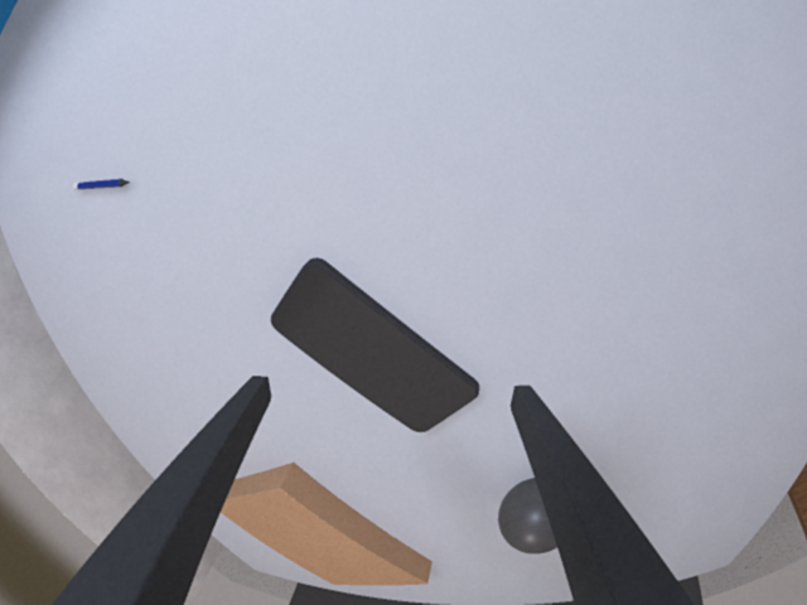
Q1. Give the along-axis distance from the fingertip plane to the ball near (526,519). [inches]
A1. ~2.2 in

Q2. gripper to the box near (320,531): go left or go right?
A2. Left

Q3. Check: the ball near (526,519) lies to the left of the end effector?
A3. Nope

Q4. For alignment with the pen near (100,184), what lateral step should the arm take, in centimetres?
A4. 24.5 cm to the left

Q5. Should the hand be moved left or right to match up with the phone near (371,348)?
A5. Left

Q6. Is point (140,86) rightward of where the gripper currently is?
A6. Nope

